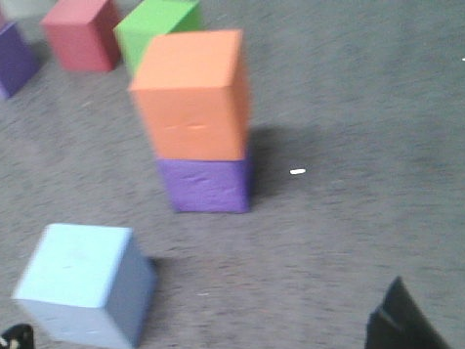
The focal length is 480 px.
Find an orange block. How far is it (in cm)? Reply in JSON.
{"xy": [190, 87], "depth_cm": 28.9}
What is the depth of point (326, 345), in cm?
29.9
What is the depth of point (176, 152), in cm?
33.5
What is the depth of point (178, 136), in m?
0.32
